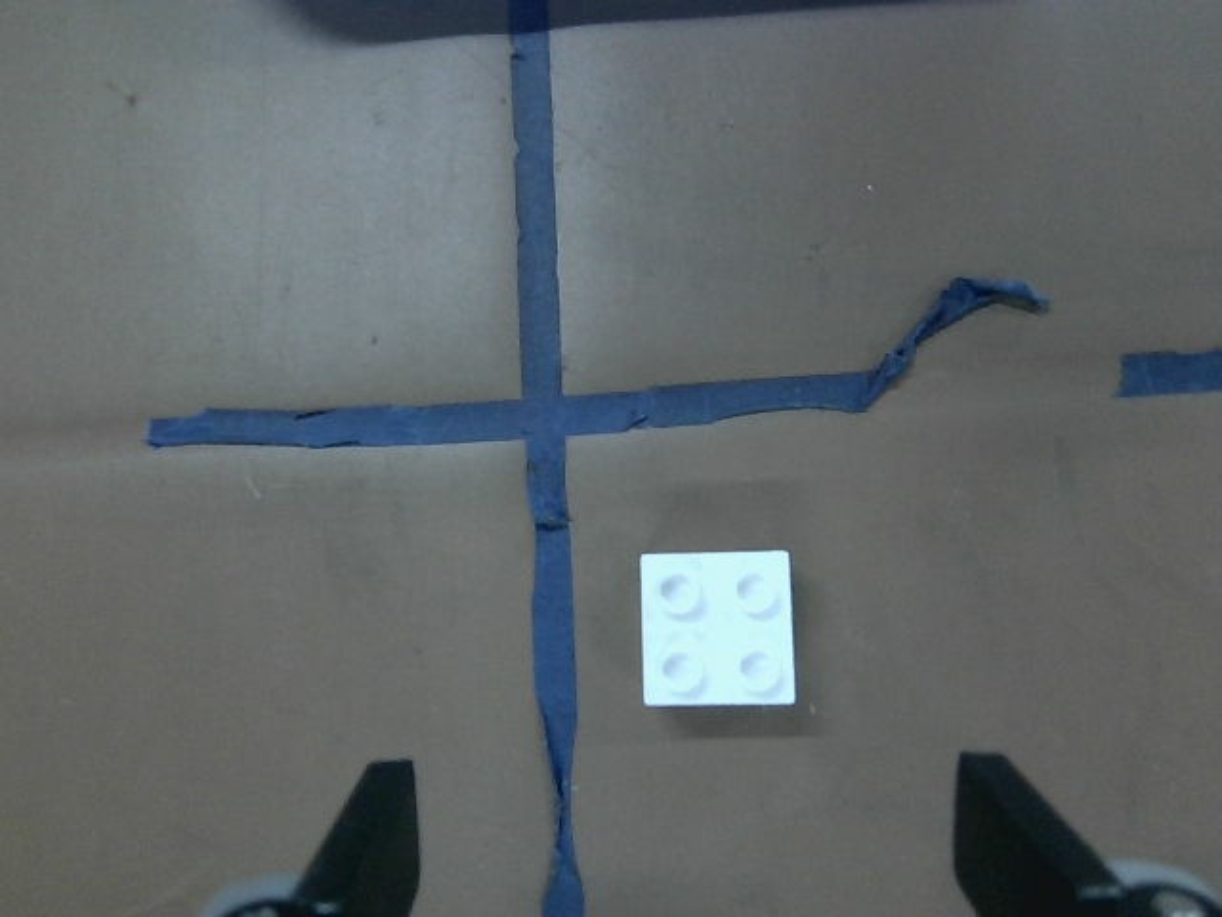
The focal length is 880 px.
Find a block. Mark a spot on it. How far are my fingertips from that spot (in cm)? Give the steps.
Where the fingertips would meet: pixel (682, 784), depth: about 16.0 cm
Block: pixel (715, 610), depth: about 18.8 cm
Forward = object depth - fingertip depth = 18.8 - 16.0 = 2.8 cm
Right of the fingertips: about 0.9 cm
Down from the fingertips: about -2.6 cm
Straight-line distance = sqrt(forward^2 + right^2 + down^2) = sqrt(2.8^2 + 0.9^2 + (-2.6)^2) = 3.9 cm
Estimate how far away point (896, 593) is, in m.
0.20
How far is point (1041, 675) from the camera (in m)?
0.20
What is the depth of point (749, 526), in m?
0.21
